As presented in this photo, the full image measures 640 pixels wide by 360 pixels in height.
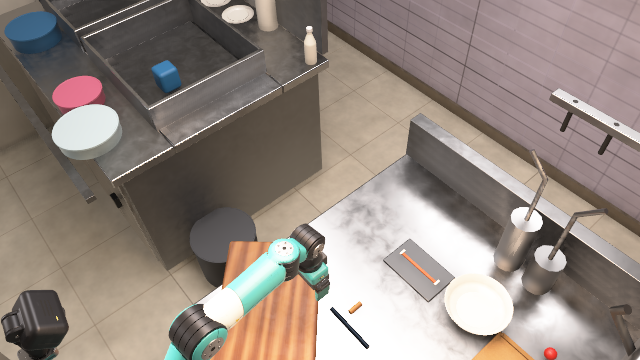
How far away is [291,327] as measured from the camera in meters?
1.70

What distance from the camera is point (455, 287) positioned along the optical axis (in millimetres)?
1771

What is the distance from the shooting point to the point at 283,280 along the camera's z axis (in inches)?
44.39

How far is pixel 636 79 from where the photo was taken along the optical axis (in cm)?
250.7

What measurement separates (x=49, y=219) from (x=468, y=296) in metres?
2.57

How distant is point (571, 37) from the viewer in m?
2.66

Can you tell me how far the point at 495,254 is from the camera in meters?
1.85

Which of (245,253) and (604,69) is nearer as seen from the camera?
(245,253)

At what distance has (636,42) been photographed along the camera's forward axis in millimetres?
2415

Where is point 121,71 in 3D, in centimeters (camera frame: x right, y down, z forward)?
(-101.6, -55.5, 266.0)

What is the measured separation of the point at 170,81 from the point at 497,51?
1.88 meters

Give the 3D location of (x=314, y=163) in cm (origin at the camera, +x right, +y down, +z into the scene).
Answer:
(-3.4, -10.1, 318.2)

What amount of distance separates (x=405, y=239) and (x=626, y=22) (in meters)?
1.53

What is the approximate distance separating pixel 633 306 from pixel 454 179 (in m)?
0.73

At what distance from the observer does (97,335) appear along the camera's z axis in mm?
2681

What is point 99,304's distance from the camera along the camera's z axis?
2792 mm

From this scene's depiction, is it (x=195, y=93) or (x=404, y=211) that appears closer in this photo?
(x=404, y=211)

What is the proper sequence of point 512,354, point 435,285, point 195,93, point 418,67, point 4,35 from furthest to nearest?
1. point 418,67
2. point 4,35
3. point 195,93
4. point 435,285
5. point 512,354

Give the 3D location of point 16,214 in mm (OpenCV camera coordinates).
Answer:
(-1867, 212, 3197)

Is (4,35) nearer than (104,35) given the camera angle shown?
No

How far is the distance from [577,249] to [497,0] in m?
1.71

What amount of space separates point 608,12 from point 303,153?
1.69m

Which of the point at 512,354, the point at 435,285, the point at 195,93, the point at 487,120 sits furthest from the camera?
the point at 487,120
